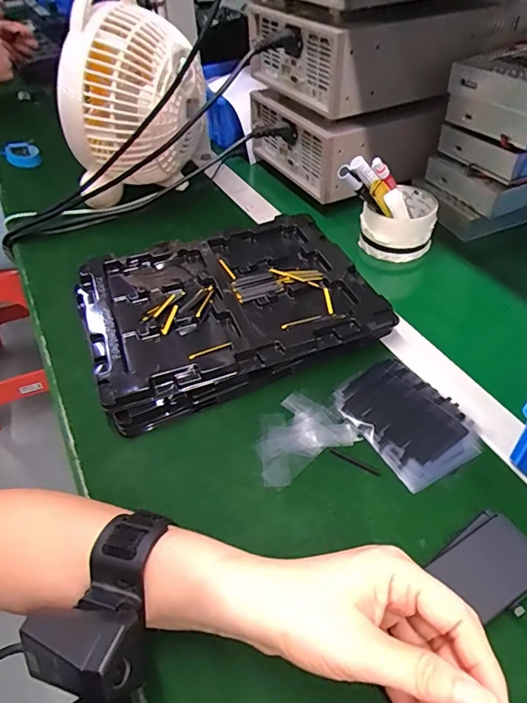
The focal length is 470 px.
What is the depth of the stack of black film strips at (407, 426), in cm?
39.1
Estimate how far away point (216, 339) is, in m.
0.45
